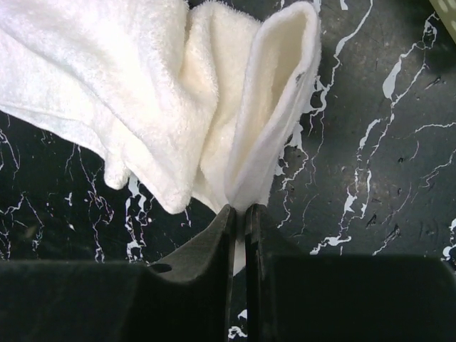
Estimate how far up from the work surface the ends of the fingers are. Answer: 116 millimeters
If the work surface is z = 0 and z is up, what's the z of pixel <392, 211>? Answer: 0 millimeters
